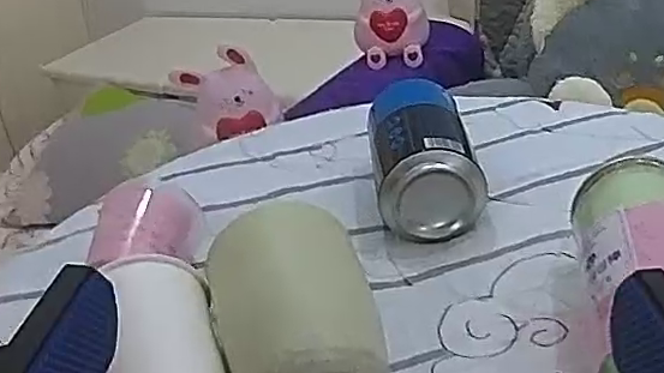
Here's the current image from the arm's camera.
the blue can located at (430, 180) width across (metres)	0.058
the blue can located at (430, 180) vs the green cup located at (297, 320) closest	green cup
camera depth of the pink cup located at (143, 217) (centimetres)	41.0
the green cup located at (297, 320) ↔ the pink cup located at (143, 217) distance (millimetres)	152
